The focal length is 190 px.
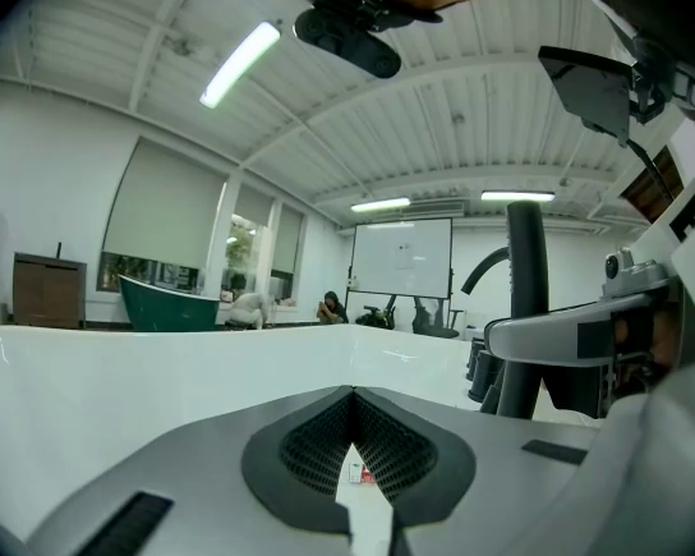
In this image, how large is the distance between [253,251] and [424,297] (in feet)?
9.729

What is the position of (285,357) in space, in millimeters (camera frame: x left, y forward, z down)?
(235, 674, 297)

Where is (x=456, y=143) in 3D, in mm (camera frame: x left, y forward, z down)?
(-1402, 2054, -1775)

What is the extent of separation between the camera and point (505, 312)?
2.938m

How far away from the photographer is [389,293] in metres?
2.128

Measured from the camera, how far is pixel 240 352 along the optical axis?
0.562 m

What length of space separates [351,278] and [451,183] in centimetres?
236.8

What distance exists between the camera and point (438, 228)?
1949 mm

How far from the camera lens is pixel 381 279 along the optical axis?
2.200m

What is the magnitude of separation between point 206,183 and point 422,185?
337.8 cm

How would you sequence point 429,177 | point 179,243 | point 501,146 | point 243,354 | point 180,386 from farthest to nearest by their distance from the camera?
point 429,177 → point 179,243 → point 501,146 → point 243,354 → point 180,386

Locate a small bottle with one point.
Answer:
(357, 476)

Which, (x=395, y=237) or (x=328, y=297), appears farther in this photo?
(x=328, y=297)

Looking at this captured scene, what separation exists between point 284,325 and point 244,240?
5.778ft

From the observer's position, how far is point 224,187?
271.3 centimetres

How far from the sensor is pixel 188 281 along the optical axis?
2.463 metres

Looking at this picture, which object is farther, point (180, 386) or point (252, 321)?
point (252, 321)

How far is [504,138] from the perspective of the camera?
170.1cm
